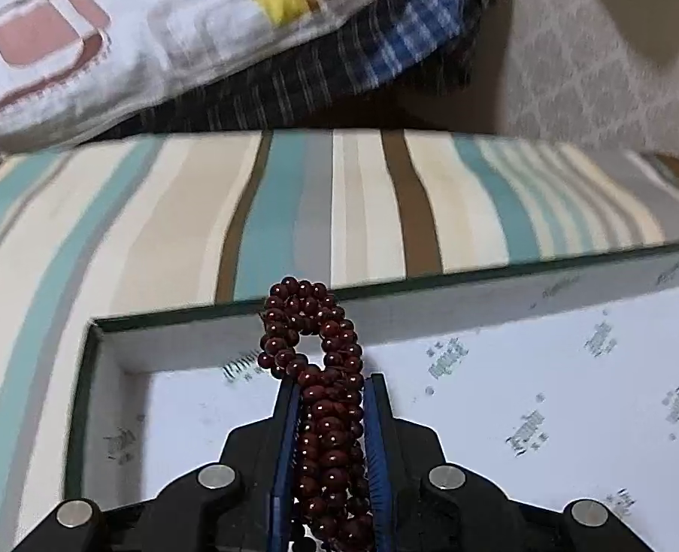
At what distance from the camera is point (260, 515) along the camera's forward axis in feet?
0.221

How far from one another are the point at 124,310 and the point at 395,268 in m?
0.119

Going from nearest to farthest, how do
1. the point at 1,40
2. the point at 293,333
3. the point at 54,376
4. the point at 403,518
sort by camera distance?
the point at 403,518 → the point at 293,333 → the point at 54,376 → the point at 1,40

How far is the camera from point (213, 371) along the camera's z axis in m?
0.166

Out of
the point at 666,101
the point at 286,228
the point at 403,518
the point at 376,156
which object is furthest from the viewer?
the point at 666,101

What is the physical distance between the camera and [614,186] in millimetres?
262

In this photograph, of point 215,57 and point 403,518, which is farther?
point 215,57

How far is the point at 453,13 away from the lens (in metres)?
0.566

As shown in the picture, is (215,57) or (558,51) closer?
(215,57)

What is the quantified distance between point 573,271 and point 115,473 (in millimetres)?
183

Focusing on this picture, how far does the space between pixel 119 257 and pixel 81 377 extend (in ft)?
0.293

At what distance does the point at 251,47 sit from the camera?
17.97 inches

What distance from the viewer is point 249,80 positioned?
0.508m

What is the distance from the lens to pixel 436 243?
209 millimetres

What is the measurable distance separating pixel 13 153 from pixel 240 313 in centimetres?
31.7

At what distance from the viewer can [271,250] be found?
8.10 inches

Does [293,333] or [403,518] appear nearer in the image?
[403,518]

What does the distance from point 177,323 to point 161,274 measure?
0.192 feet

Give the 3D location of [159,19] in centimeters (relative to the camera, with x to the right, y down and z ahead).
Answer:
(-19.0, -27.3, 41.2)

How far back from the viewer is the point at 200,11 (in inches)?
16.92

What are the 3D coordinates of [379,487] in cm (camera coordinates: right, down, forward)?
(0.7, 3.8, 7.6)

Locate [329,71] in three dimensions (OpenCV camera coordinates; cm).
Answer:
(-1.3, -28.0, 59.1)

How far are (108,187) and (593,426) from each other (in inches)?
11.05
